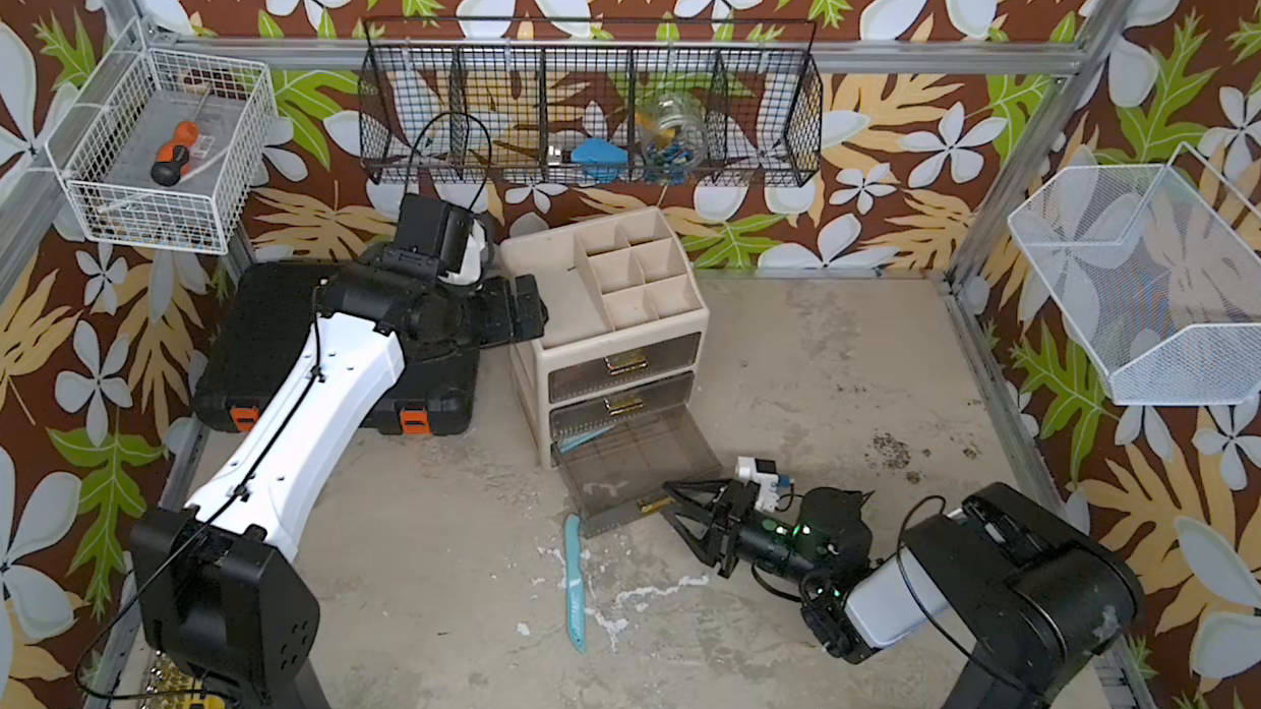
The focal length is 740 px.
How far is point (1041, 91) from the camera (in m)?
1.014
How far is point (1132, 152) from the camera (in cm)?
89.6
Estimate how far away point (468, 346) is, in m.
0.747
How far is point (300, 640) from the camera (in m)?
0.496
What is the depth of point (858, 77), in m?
0.996
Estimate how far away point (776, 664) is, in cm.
84.9
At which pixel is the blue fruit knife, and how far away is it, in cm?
(575, 557), 92.0 cm
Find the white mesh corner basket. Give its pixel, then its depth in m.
(1178, 287), 0.824 m
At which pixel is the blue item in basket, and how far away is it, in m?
(599, 157), 0.969 m
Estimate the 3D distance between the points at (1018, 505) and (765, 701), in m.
0.404
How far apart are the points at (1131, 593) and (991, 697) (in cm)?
13.6
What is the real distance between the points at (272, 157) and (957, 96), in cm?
97.4
